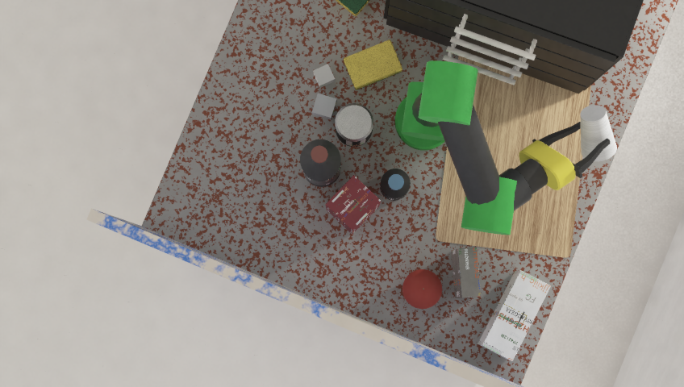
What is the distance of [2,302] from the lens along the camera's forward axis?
3.955 m

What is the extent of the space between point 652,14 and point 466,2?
59.2 centimetres

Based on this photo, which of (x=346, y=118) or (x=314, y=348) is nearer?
(x=346, y=118)

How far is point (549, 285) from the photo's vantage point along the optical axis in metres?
3.005

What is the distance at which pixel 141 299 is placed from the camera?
395.4 cm

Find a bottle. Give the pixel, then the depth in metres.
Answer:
[394,184], 3.005 metres

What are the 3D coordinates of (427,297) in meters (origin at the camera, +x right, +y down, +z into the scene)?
(0.165, 0.199, 3.039)

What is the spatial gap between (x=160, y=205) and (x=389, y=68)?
526 mm

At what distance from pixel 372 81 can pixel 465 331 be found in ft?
1.725

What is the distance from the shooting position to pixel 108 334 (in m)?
3.949

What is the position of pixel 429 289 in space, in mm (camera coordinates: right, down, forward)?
(168, 185, 3038)

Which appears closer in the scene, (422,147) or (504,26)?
(504,26)

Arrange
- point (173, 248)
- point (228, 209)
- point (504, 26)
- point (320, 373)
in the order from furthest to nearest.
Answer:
point (320, 373), point (228, 209), point (504, 26), point (173, 248)

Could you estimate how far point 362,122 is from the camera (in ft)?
9.906

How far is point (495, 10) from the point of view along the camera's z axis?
2.703 meters

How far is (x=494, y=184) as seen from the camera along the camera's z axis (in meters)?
2.752

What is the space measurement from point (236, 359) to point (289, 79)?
3.423ft

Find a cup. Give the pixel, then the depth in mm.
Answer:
(596,132), 2853 mm

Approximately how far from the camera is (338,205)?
9.610 feet
